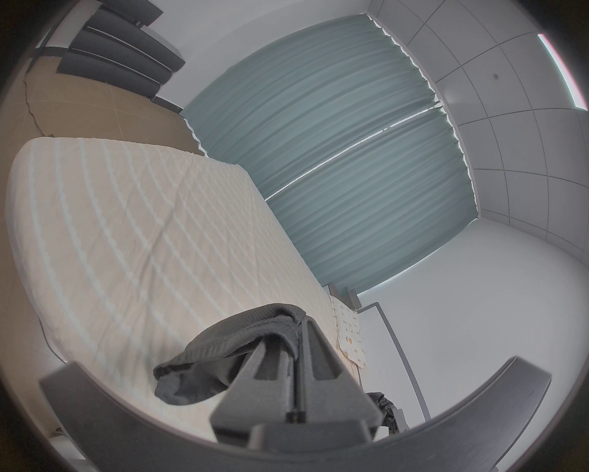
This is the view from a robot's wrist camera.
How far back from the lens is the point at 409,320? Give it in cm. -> It's 124.9 centimeters away.
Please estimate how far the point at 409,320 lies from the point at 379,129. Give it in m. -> Estimated: 2.001 meters.
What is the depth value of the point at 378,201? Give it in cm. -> The camera is 164.4 centimeters from the point at 378,201.
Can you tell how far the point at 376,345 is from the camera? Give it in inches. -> Roughly 47.9 inches.
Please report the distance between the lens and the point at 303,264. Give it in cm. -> It's 148.4 centimeters away.
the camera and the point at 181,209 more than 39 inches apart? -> No.
